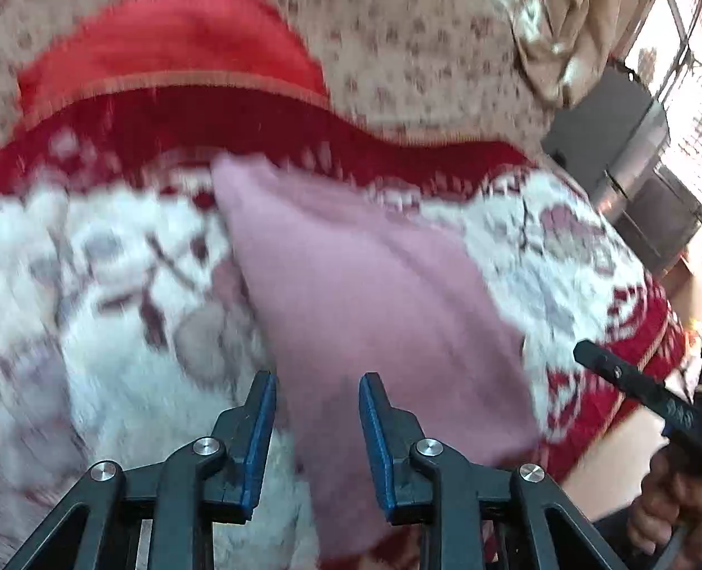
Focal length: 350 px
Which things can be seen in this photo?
A piece of cloth on a floral blanket, a rounded cushion-like object, patterned fabric, a gripper, and part of a person's hand holding a dark tool.
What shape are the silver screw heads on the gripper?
Round
Please report how much more distance separates the camera from the beige floral sheet located at (378, 19) than from the folded mauve-pink garment located at (366, 294). Answer in inches.
It's 11.0 in deeper.
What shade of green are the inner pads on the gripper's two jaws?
Blue
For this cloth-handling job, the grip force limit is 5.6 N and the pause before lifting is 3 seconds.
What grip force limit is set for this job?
The grip force limit is 5.6 N.
